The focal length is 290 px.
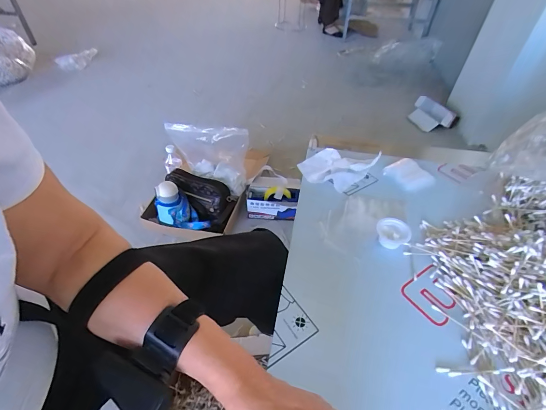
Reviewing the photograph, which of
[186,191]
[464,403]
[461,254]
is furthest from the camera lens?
[186,191]

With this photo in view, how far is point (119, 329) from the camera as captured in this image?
26.1cm

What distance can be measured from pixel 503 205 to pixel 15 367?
2.256ft

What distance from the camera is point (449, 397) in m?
0.340

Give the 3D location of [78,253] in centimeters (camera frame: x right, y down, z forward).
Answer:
(-17.0, 4.2, 25.7)

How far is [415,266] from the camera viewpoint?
0.464 metres

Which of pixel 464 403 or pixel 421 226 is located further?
pixel 421 226

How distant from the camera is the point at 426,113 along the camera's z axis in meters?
1.662

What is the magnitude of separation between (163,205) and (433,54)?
2513mm

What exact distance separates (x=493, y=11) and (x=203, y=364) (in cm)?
180.8

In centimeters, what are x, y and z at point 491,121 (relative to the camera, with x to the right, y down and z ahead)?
(106.1, -40.7, 142.3)

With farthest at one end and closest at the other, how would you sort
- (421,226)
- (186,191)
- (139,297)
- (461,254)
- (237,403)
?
(186,191), (421,226), (461,254), (139,297), (237,403)

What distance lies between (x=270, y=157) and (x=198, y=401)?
1.033 meters

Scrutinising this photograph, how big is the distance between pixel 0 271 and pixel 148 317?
112 millimetres

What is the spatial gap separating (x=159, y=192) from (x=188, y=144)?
0.659 ft

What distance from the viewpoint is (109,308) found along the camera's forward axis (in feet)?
0.846

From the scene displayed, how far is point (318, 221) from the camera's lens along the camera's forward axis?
0.536m

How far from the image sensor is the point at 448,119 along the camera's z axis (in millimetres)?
1590

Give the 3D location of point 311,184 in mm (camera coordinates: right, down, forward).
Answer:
(79, -42, 602)

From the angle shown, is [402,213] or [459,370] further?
[402,213]

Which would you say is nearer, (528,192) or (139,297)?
(139,297)

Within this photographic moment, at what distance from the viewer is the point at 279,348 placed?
1.242 feet

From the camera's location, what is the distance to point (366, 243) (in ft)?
1.653
